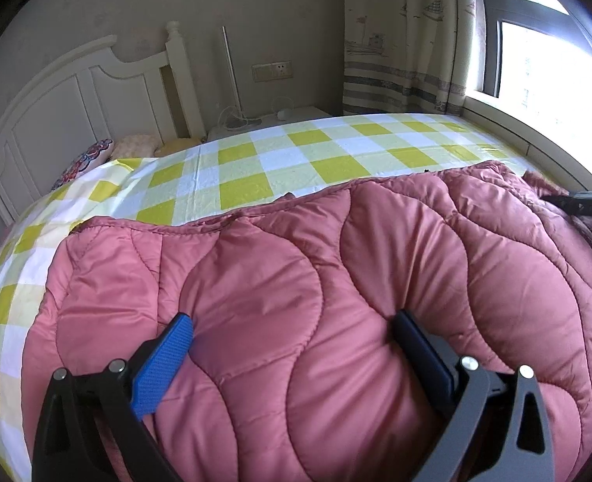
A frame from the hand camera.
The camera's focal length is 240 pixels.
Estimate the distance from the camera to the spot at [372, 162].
289 mm.
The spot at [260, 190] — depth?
262 mm.
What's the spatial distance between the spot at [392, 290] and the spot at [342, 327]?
32 mm.
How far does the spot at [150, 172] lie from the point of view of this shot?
348 mm.
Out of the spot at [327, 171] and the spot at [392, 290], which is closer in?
The spot at [392, 290].
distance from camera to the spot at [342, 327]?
98 mm.
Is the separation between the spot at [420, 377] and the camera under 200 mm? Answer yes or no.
Yes.
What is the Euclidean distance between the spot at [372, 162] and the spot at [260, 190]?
147 mm.
